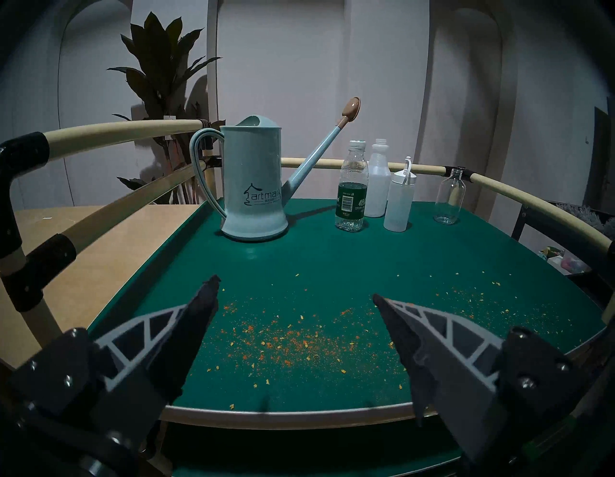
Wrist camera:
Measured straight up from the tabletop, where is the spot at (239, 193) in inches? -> 3.5 in
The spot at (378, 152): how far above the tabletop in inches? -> 6.2 in
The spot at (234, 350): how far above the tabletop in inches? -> 0.0 in
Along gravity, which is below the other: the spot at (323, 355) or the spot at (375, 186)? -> The spot at (323, 355)
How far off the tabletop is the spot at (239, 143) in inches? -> 7.0 in
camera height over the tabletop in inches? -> 8.2 in
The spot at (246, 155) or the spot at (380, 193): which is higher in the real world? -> The spot at (246, 155)
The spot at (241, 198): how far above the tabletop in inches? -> 3.2 in
